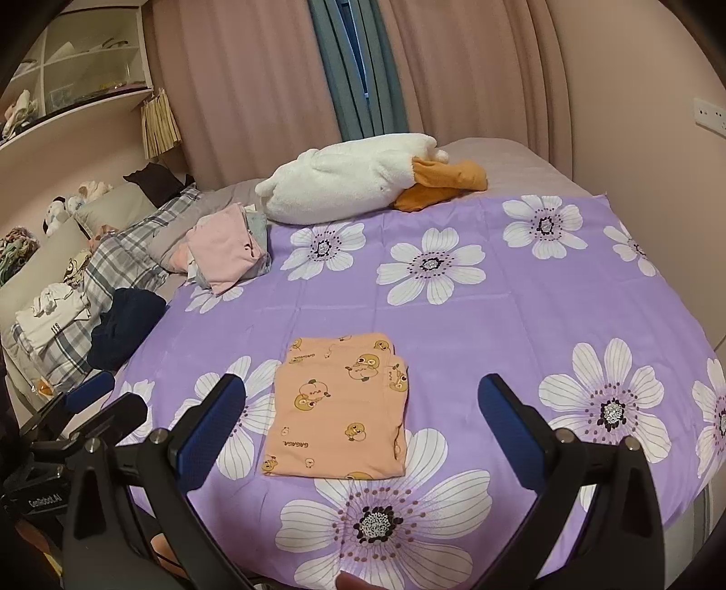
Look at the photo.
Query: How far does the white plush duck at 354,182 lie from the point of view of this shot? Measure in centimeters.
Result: 65.6 centimeters.
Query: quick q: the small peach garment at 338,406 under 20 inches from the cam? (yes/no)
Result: Yes.
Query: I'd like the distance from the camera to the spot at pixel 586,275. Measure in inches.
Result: 17.1 inches.
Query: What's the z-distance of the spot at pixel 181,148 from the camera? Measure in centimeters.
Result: 135.9 centimeters.
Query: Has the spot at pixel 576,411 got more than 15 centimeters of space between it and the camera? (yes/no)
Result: Yes.
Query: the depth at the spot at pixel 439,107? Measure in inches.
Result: 43.9 inches.
